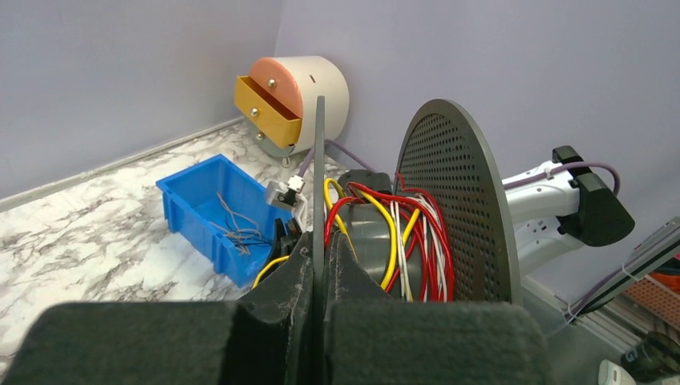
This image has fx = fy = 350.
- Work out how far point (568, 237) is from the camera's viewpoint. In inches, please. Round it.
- 19 in.
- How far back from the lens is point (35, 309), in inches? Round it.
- 21 in.
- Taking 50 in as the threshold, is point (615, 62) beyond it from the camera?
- Nope.
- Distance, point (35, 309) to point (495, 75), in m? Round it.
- 0.93 m.
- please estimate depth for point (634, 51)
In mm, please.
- 587 mm.
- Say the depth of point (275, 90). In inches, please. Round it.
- 33 in.
